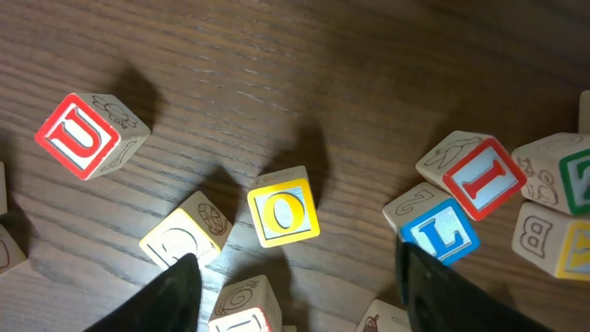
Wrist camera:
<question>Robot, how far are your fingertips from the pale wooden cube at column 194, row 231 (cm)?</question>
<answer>Roughly 6.9 centimetres.</answer>
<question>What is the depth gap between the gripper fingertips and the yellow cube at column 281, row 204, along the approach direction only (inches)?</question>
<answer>Still 1.9 inches.</answer>
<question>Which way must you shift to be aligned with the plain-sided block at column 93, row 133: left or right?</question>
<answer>Left, judging by the image.</answer>
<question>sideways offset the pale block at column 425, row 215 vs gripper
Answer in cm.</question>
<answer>6.3 centimetres to the right, approximately.</answer>
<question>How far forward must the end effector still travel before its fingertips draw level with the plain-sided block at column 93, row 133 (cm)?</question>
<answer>About 5.7 centimetres along the axis.</answer>
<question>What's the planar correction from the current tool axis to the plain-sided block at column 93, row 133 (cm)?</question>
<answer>It's 9.1 centimetres to the left and 2.8 centimetres up in the gripper's frame.</answer>
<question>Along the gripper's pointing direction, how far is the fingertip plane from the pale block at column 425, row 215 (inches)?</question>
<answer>It's 1.9 inches.</answer>
